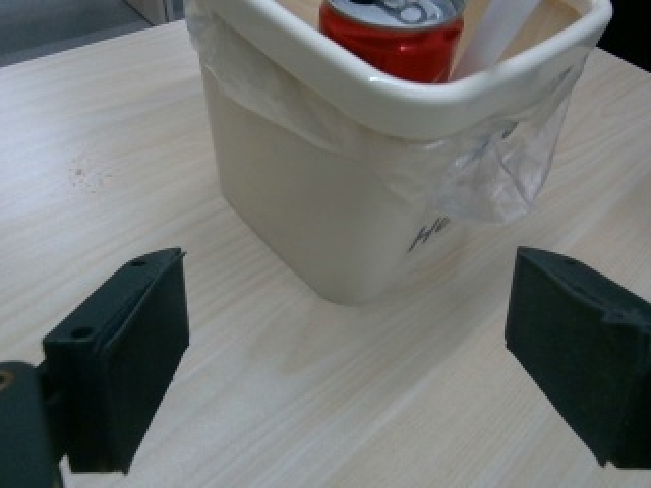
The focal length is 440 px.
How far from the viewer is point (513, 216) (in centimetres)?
20.6

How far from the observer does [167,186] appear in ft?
0.982

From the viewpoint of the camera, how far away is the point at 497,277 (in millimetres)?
287

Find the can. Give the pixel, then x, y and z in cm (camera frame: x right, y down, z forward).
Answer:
[391, 33], at (2.3, -7.3, 15.4)

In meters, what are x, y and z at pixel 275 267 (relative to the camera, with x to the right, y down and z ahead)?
(-0.031, 0.014, 0.270)

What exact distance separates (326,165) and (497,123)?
0.232 ft

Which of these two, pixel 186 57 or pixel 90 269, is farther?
pixel 186 57

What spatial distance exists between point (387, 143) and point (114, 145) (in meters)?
0.243

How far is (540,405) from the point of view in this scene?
9.38 inches

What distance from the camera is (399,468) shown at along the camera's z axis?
210 millimetres

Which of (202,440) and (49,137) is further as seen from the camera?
(49,137)

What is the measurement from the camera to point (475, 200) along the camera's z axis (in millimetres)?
196

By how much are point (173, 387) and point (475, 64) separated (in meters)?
0.198

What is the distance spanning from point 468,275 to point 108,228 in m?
0.230

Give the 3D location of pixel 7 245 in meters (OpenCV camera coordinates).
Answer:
(-0.190, 0.001, 0.256)

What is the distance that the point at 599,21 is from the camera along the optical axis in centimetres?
19.2

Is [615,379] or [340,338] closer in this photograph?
[615,379]

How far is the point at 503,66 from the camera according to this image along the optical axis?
0.513 ft
